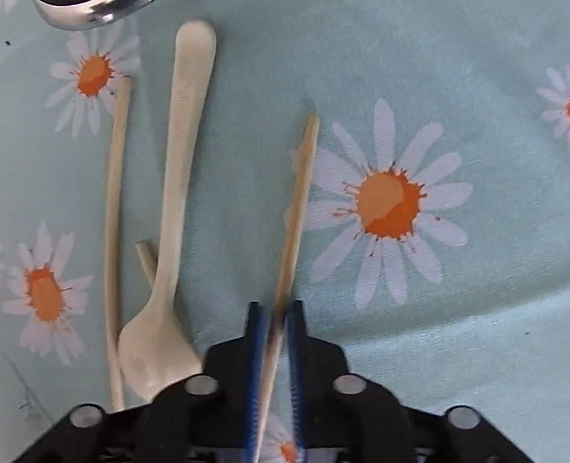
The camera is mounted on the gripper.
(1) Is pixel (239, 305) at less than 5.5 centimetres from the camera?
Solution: no
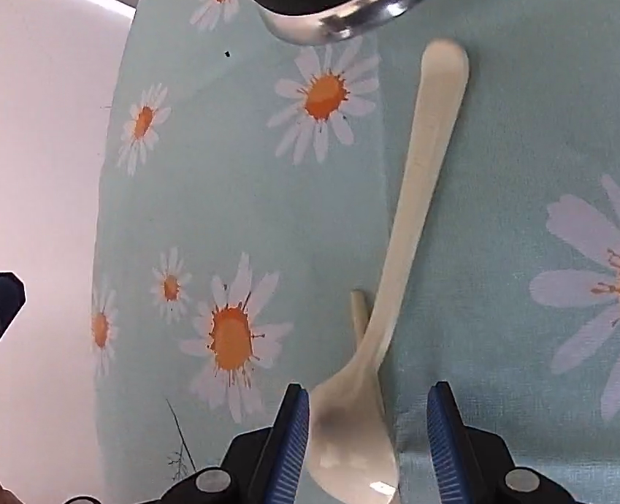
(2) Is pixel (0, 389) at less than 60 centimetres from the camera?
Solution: no
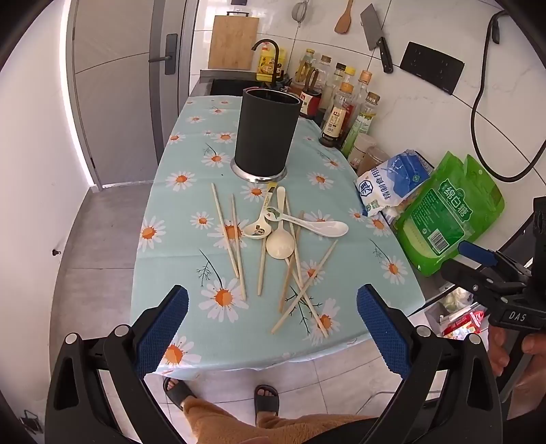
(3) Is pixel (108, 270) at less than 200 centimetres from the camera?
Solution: yes
